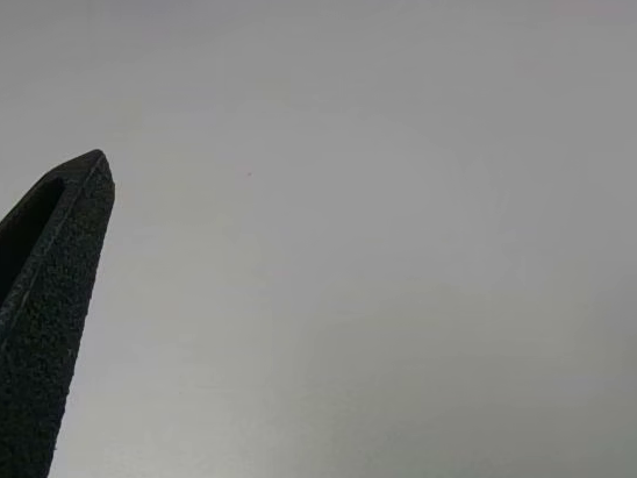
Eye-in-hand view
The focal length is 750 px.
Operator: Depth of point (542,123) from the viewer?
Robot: The estimated depth of point (542,123) from the camera is 33.2 cm.
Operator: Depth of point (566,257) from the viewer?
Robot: The estimated depth of point (566,257) from the camera is 28.0 cm.
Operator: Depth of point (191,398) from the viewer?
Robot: The estimated depth of point (191,398) from the camera is 25.9 cm.
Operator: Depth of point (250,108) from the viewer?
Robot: The estimated depth of point (250,108) from the camera is 36.6 cm.
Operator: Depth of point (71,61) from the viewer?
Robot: The estimated depth of point (71,61) from the camera is 41.5 cm.
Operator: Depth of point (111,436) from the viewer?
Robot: The estimated depth of point (111,436) from the camera is 25.3 cm.
